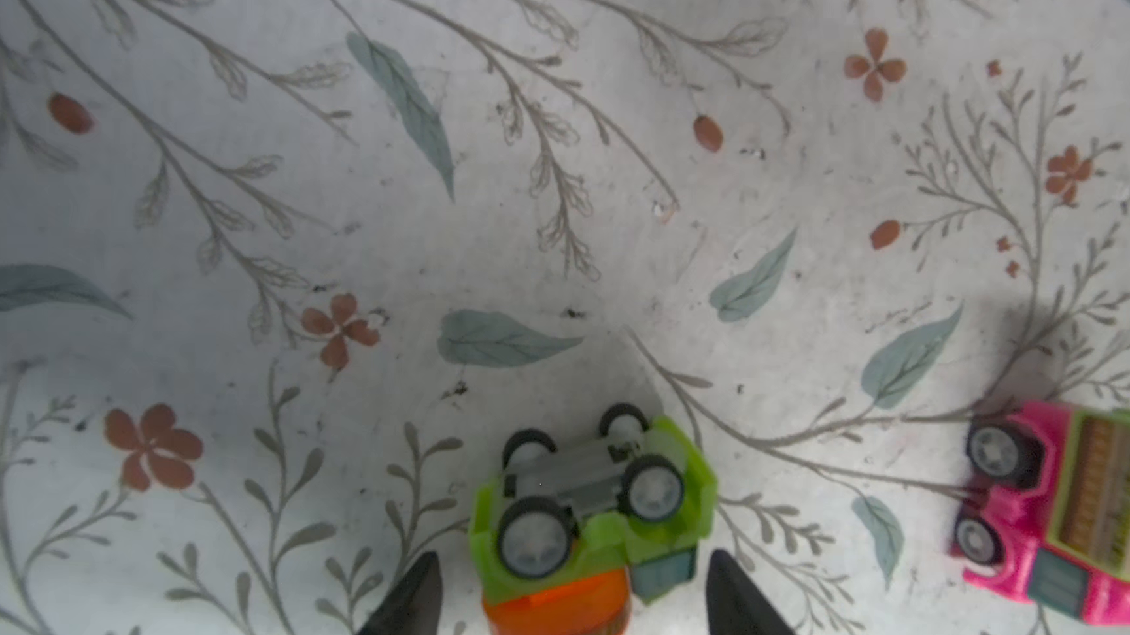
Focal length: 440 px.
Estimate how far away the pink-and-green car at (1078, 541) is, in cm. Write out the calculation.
True size: about 4.2 cm
Endpoints: (1072, 615), (1089, 409)
Apparent size = sqrt((1089 - 1072)^2 + (615 - 409)^2) = 207 px
Depth = focal length * true size / apparent size = 440 * 4.2 / 207 = 8.9 cm
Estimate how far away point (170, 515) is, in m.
0.097
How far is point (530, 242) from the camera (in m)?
0.098
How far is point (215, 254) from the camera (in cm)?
9.2
